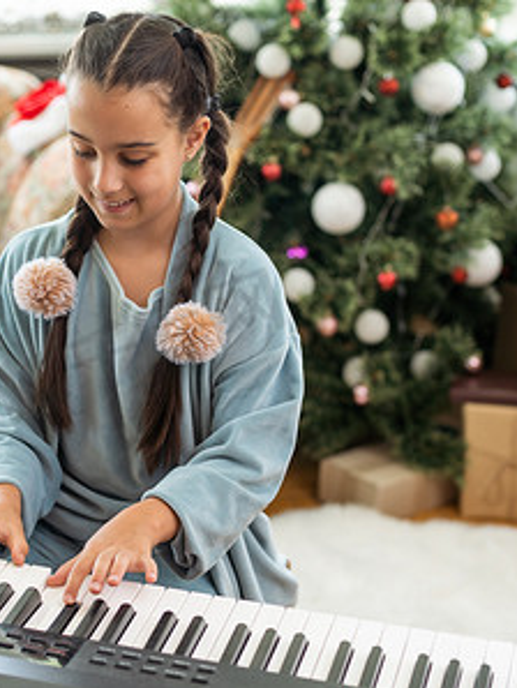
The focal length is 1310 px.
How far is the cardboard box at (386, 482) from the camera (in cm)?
332.0
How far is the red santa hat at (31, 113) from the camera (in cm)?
352.9
